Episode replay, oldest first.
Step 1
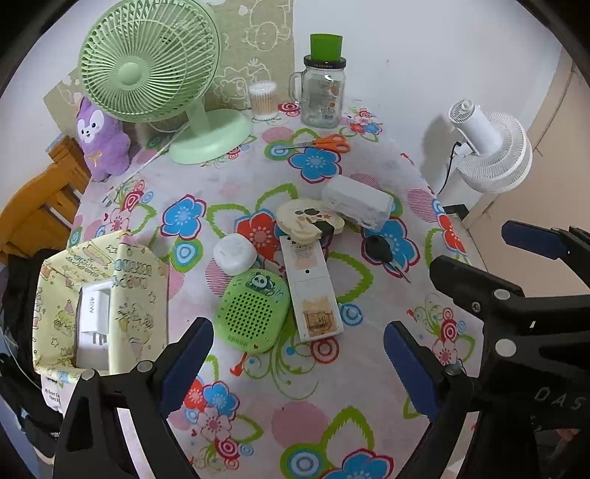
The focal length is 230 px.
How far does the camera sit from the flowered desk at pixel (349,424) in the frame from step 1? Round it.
18 cm

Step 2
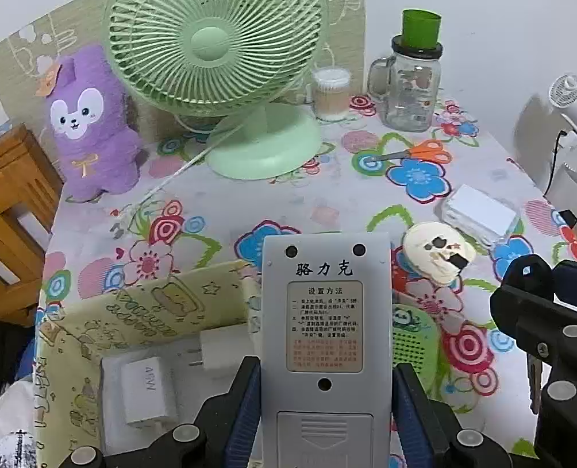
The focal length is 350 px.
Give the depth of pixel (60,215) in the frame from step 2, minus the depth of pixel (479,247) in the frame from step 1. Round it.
-56 cm

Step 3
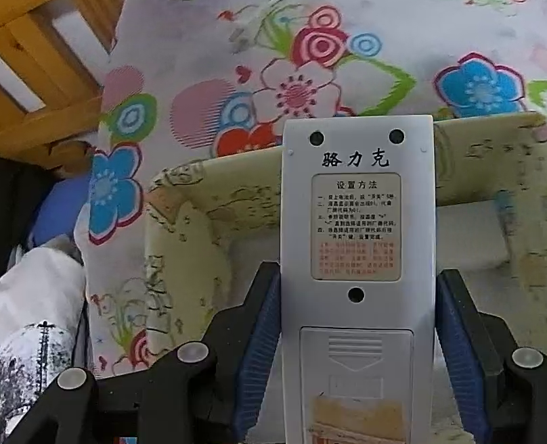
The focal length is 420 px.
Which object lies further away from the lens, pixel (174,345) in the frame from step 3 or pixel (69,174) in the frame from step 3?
pixel (69,174) in the frame from step 3

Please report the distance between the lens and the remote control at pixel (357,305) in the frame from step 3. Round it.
11 cm

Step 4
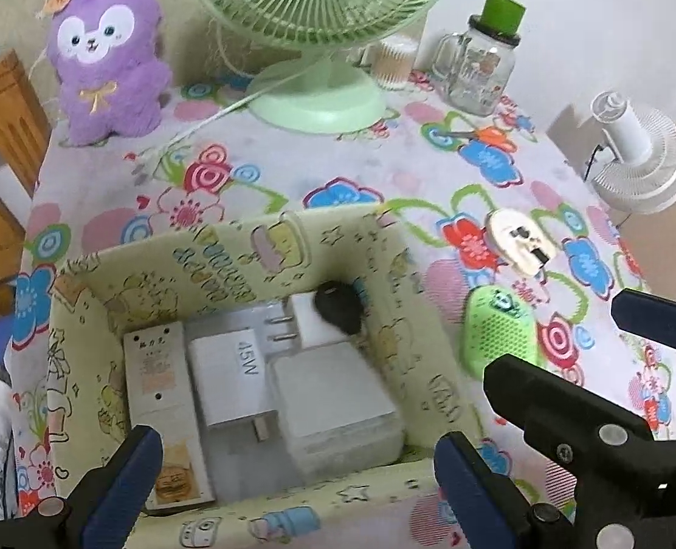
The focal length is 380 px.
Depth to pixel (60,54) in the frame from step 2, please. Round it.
39 cm

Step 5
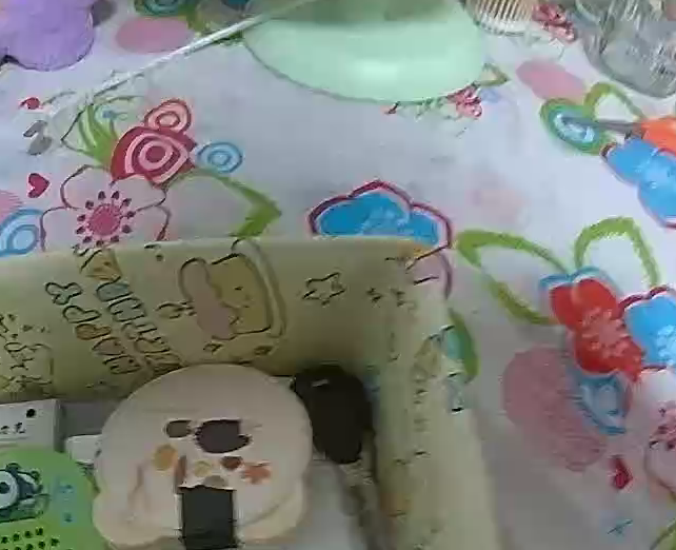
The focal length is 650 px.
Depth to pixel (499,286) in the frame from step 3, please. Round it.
22 cm

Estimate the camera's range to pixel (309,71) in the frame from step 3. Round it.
31 cm

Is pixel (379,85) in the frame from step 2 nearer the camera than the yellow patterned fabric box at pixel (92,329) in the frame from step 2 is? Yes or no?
no

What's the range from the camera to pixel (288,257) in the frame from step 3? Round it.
12 cm

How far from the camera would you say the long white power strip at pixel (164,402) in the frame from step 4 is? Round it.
20 cm

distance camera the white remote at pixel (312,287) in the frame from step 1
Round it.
23 cm

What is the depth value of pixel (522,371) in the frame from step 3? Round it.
7 cm

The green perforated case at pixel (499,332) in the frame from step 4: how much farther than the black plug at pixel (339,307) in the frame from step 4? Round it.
5 cm

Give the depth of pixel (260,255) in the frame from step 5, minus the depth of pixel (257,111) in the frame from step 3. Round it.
-11 cm

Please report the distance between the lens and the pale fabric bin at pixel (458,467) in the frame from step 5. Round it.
17 cm

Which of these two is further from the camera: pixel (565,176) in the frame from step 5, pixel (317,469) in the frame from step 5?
pixel (565,176) in the frame from step 5

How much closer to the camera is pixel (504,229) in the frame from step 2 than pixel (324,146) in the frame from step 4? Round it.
5 cm

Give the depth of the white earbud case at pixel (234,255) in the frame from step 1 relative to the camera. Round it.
24 cm

